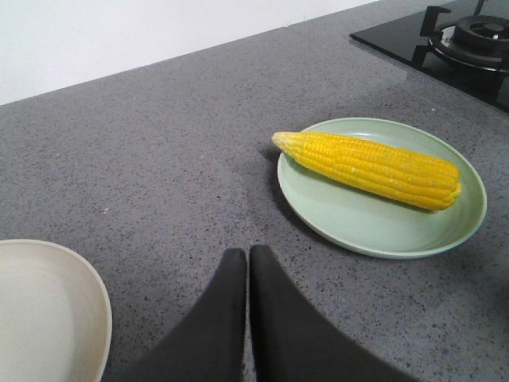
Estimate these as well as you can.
[request] how wide the corn at <417, 179> is? I need it in mm. Answer in a sentence.
[reply] I'd put it at 46 mm.
[request] In the real world, how long is the corn at <417, 179>? I need it in mm. Tell me briefly.
[reply] About 180 mm, I think.
[request] How far does the burner at <475, 41> sit from the corn at <417, 179>? I need it in mm. Tell me briefly.
[reply] About 380 mm apart.
